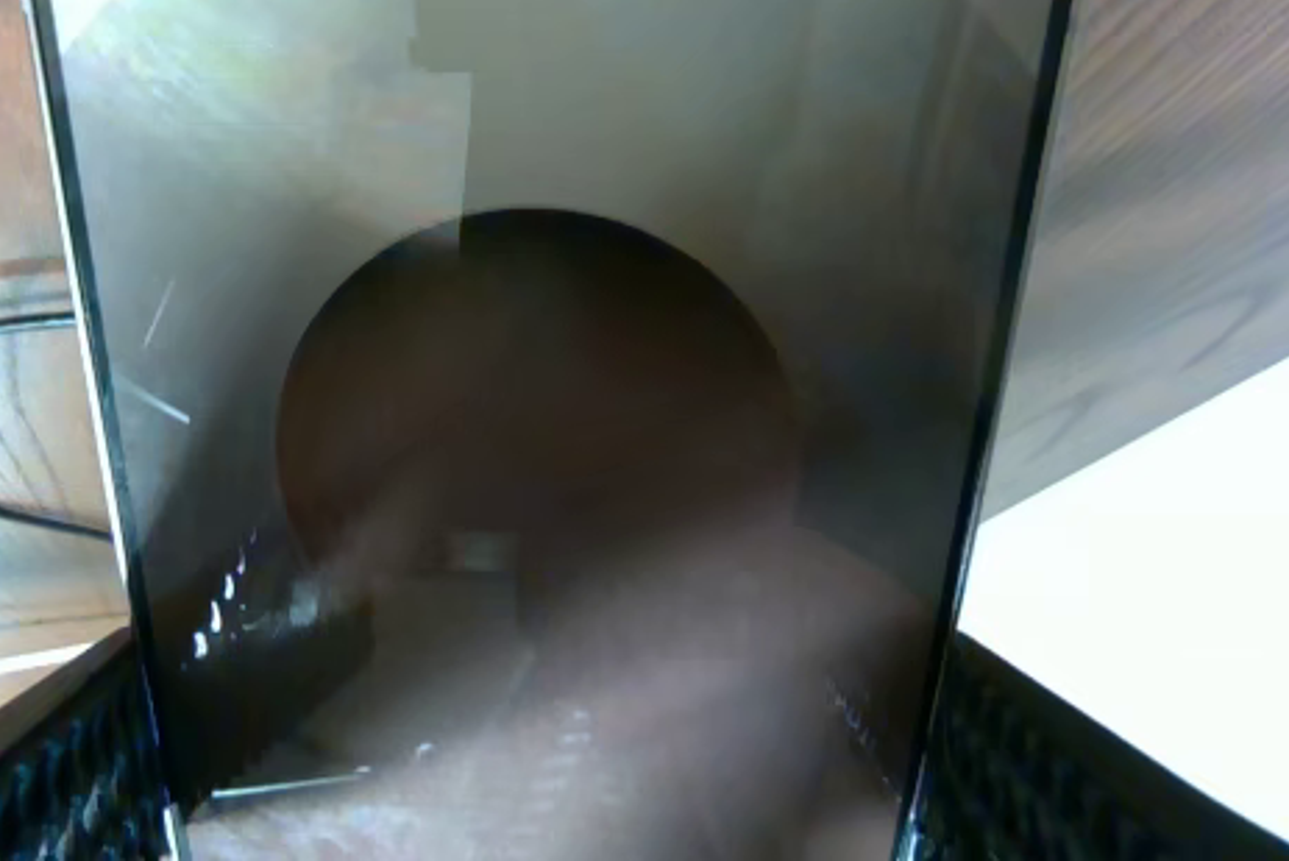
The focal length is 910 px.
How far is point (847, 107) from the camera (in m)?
0.072
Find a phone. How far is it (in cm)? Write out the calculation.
Location: (549, 137)
Opposite edges: (84, 358), (1003, 358)
Span in the image = 1003 - 84 = 919 px
Real span: about 7.8 cm
Depth = focal length * real span / span in the image = 910 * 7.8 / 919 = 7.7 cm
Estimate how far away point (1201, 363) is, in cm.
46.6
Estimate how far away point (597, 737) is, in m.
0.087
